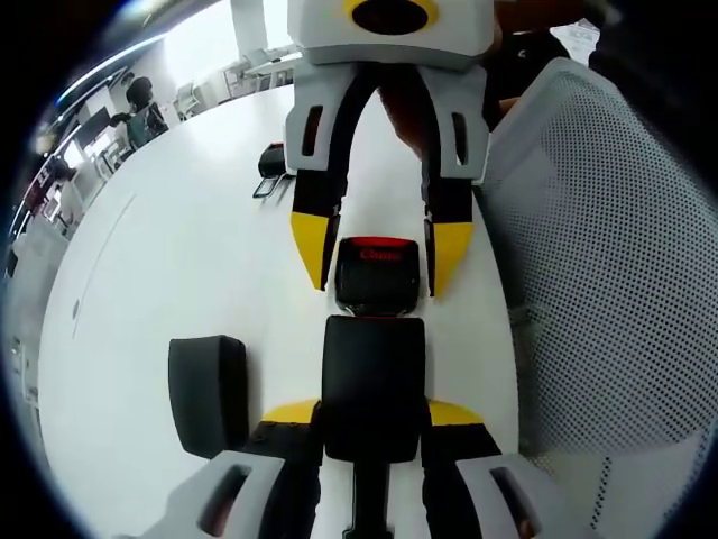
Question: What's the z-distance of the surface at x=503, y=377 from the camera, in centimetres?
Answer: 12.6

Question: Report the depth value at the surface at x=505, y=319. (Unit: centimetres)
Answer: 14.4

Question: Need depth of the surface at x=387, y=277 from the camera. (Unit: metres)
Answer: 0.130

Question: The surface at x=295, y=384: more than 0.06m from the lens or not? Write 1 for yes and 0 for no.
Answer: 1

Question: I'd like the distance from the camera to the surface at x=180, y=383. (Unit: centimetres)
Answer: 9.6

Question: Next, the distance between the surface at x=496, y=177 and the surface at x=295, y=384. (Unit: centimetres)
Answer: 23.6

